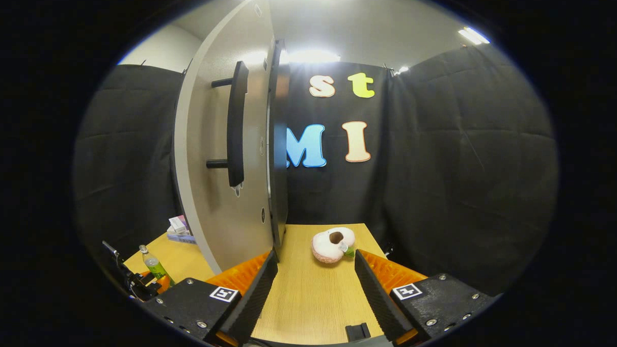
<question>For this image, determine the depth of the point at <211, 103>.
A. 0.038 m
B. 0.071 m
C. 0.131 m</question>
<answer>C</answer>
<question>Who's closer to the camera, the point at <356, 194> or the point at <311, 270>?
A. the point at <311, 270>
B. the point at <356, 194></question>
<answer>A</answer>
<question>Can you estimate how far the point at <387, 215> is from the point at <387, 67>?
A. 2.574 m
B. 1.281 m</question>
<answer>B</answer>
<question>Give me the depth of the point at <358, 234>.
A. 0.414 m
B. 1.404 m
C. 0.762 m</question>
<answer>C</answer>
